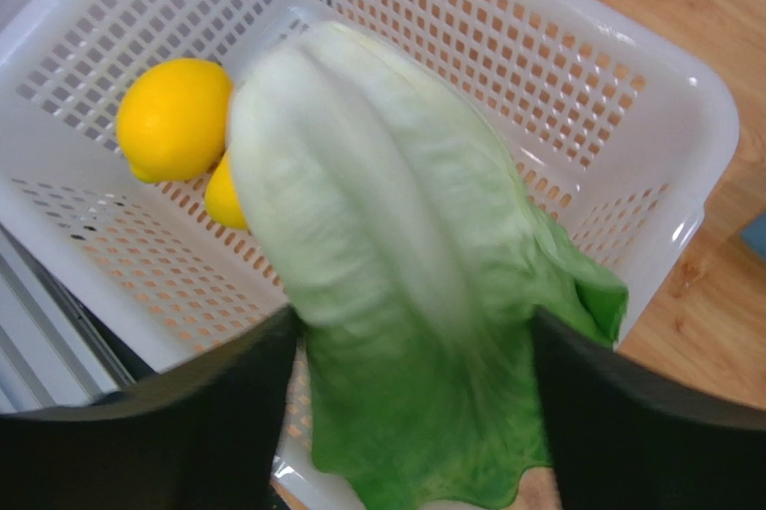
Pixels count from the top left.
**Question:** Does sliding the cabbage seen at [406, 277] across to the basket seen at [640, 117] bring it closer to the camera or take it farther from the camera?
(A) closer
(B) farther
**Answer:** B

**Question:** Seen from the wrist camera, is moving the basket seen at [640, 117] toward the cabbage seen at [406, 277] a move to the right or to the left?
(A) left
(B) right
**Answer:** A

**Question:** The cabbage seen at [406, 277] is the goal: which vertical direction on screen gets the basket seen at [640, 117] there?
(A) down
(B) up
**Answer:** A

